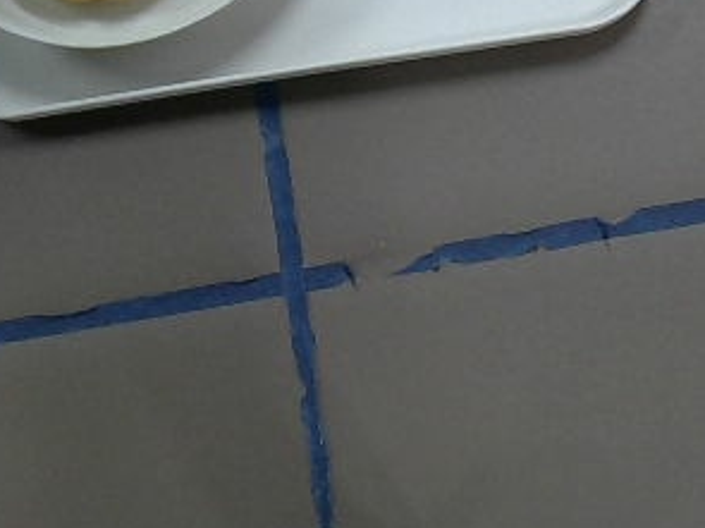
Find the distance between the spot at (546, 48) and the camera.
45.6 cm.

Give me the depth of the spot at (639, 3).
45.3 cm.

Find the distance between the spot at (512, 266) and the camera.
44.1 cm.

